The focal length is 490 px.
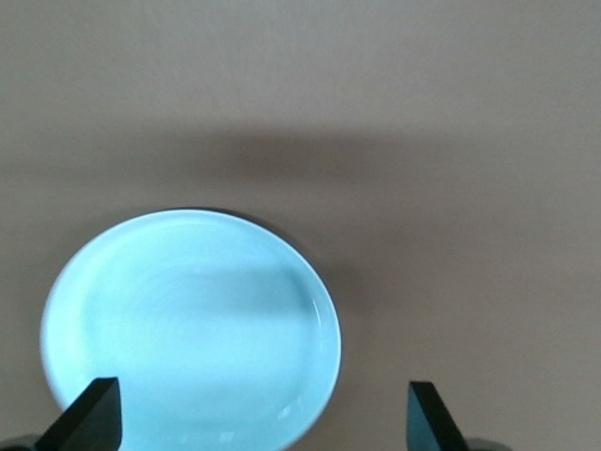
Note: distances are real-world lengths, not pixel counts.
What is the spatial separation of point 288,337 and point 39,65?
22.2 cm

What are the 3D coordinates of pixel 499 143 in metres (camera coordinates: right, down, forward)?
(0.121, -0.050, 0.295)

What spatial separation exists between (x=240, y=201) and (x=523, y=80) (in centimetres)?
18.4

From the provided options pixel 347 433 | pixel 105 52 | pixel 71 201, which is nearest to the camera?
pixel 105 52

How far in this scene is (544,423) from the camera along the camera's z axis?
348 millimetres

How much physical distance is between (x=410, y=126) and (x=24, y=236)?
0.804ft

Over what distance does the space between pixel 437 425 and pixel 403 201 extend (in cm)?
19.4

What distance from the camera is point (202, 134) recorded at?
0.287 meters

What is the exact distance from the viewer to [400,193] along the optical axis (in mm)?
301

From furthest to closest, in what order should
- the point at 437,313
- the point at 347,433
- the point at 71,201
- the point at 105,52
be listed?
1. the point at 347,433
2. the point at 437,313
3. the point at 71,201
4. the point at 105,52

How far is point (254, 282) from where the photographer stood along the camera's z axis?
31.1 cm

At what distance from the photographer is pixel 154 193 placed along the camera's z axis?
296 mm

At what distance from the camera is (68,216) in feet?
0.975

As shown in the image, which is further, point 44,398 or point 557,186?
point 44,398

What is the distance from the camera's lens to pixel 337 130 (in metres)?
0.290

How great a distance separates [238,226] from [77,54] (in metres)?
0.134

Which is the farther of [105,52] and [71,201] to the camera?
[71,201]

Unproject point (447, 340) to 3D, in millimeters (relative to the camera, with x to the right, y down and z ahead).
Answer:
(99, 77, 328)

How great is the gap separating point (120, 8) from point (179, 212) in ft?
0.393

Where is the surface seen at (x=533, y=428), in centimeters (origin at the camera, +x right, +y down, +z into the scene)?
(16.6, 14.5, 34.9)

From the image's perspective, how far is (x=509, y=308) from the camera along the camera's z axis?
32.4cm

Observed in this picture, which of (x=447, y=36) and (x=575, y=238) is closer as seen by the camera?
(x=447, y=36)

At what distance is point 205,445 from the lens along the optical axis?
337 mm
